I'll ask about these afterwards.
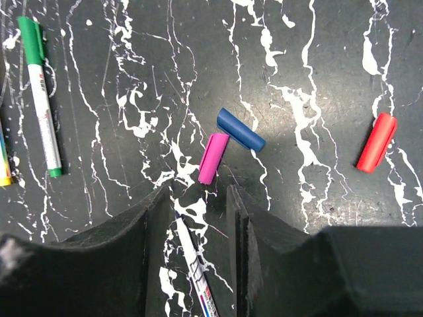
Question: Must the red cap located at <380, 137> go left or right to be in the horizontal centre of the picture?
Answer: left

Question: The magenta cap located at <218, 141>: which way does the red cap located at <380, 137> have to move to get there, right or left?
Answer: left

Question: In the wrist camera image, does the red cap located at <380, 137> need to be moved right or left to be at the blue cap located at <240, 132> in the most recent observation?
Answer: left

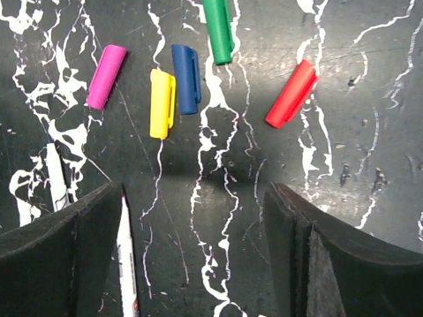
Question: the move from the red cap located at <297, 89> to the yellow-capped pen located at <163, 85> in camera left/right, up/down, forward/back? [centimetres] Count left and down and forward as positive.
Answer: [+7.9, -0.4, +0.9]

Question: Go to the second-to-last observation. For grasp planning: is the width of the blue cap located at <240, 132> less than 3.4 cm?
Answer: Yes

